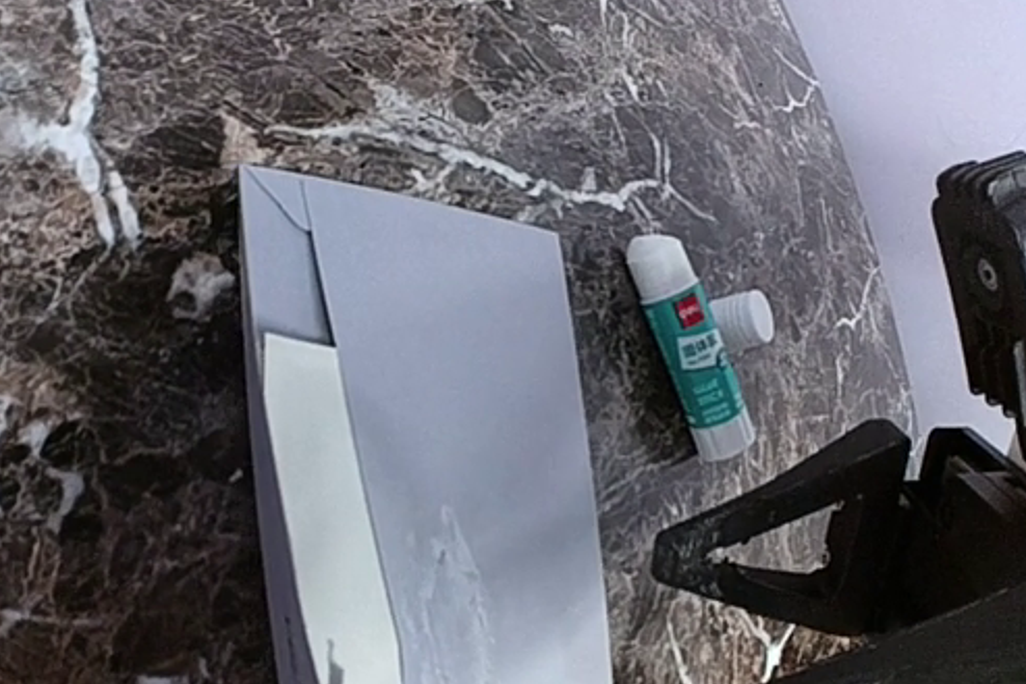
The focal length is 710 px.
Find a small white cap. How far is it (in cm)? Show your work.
Pixel: (746, 323)
Edge pixels: (736, 294), (753, 346)
Span in pixels = √((753 − 736)² + (346 − 294)²) = 55 px
Actual span ≈ 2.3 cm
Depth = focal length × actual span / span in pixels = 710 × 2.3 / 55 = 29.7 cm
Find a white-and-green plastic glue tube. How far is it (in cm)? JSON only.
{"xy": [671, 292], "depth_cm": 23.9}
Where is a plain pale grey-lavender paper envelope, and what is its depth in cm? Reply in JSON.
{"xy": [447, 300], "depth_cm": 19.1}
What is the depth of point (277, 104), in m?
0.163
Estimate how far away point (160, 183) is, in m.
0.140
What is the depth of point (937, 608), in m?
0.157
